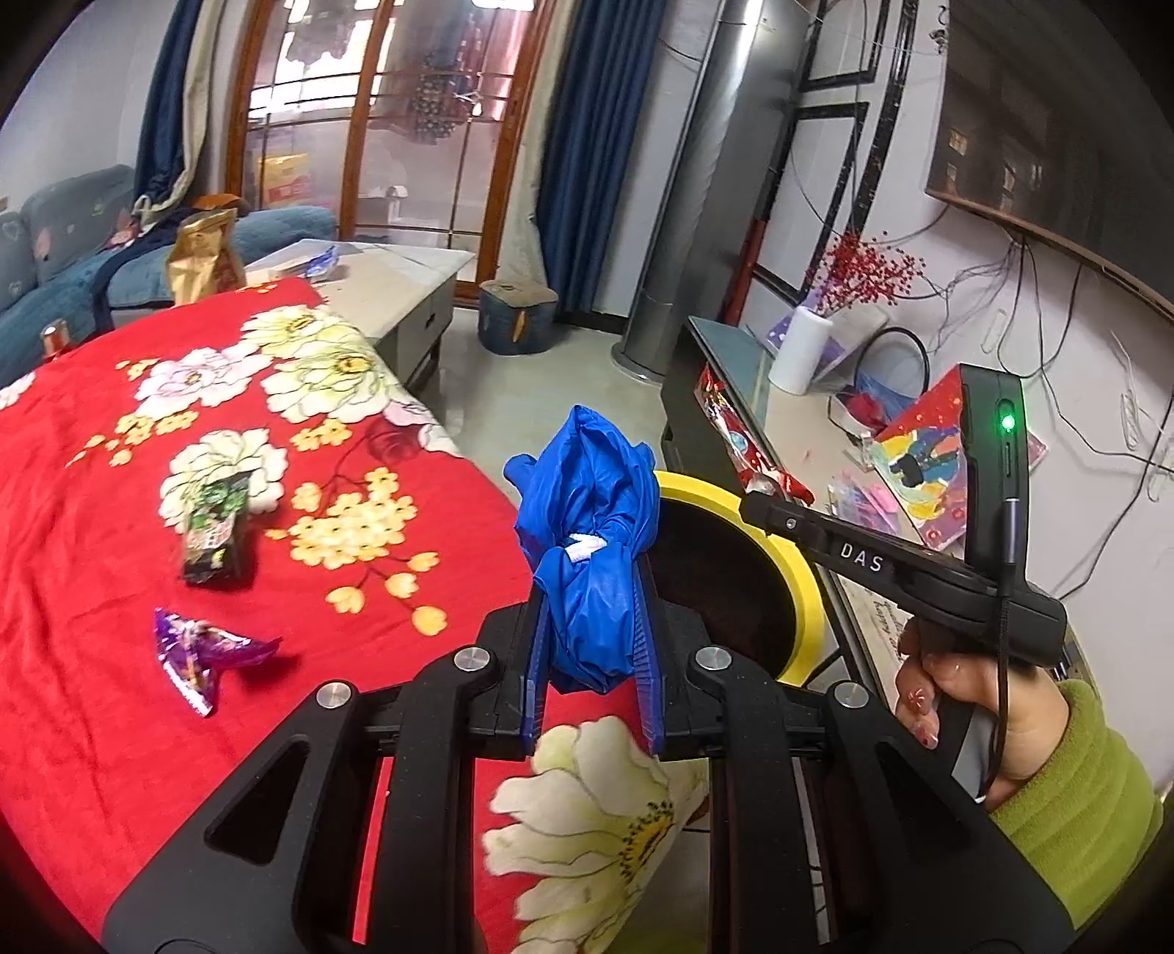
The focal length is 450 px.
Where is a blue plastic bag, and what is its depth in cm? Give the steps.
Location: (593, 492)
Edge pixels: (528, 561), (655, 537)
Size in pixels = sqrt((655 - 528)^2 + (561 - 537)^2) = 129 px
Real size ≈ 3.5 cm
Depth = focal length * real size / size in pixels = 450 * 3.5 / 129 = 12.2 cm
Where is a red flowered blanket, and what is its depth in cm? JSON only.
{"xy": [385, 551], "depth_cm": 24.9}
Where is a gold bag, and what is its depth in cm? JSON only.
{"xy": [221, 273], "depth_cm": 66.4}
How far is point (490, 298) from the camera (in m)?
1.658
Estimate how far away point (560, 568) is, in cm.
10.4
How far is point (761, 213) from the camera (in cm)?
156.1
